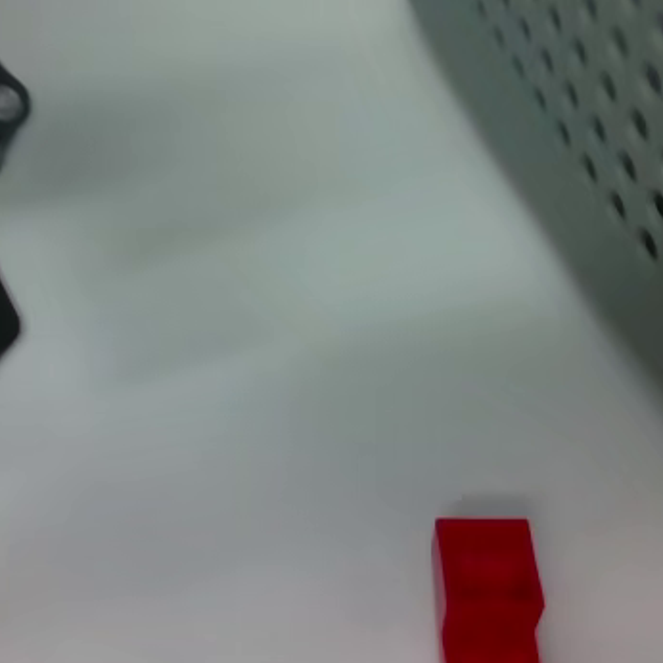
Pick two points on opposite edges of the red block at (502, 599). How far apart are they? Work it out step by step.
Actual size ≈ 1.8 cm
Endpoints: (437, 599), (543, 599)
Apparent size = 543 − 437 = 106 px
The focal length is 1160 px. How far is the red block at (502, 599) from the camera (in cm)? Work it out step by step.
Distance = focal length × actual size / apparent size = 1160 × 1.8 / 106 = 19.7 cm
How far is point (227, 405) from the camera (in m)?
0.24
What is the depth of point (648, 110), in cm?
19.9
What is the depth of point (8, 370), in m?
0.25
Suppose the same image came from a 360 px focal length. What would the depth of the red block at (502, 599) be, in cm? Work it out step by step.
Distance = focal length × actual size / apparent size = 360 × 1.8 / 106 = 6.1 cm
